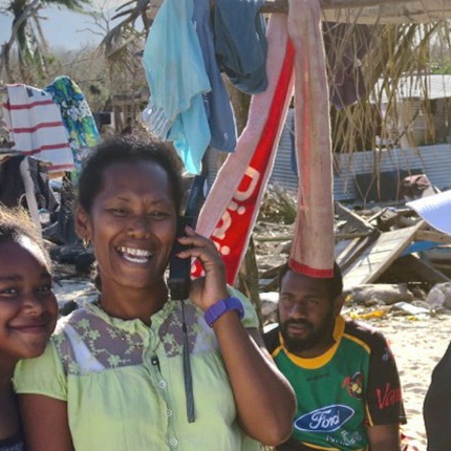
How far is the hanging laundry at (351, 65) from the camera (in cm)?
489.1
